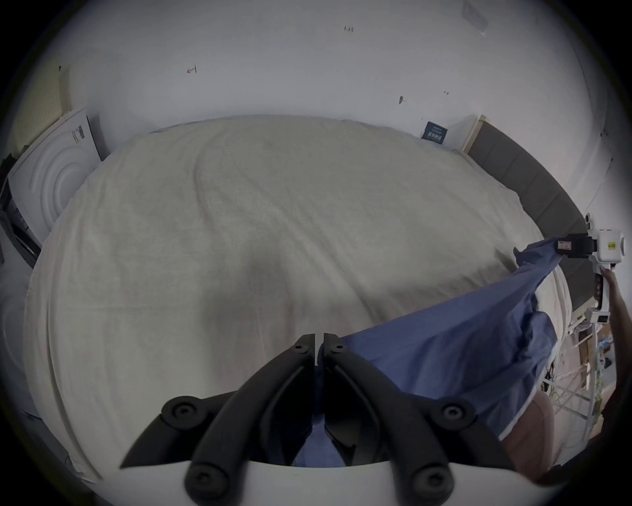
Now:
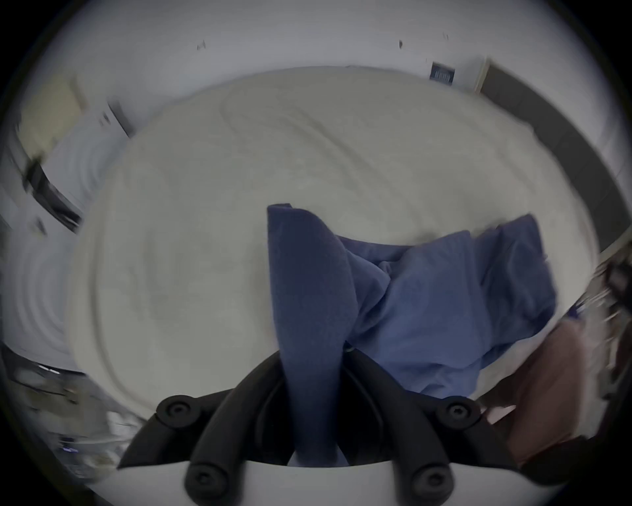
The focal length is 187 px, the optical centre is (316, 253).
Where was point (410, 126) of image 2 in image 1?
[426, 219]
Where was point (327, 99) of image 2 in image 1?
[338, 169]
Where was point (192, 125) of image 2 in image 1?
[172, 169]
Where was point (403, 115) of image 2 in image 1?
[417, 202]
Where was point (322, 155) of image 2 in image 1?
[347, 274]
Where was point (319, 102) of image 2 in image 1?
[330, 173]
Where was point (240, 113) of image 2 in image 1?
[234, 171]
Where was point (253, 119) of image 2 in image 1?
[251, 186]
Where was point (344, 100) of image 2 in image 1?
[357, 174]
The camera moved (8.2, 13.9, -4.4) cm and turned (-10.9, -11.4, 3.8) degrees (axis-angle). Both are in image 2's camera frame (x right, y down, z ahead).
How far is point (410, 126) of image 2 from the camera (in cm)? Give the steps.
Match in image 1: (426, 219)
Lens distortion: too large to triangulate
Depth by eye ~ 33.3 cm
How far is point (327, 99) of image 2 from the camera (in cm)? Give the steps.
Match in image 1: (338, 169)
Lens distortion: too large to triangulate
Depth by eye ~ 38.8 cm
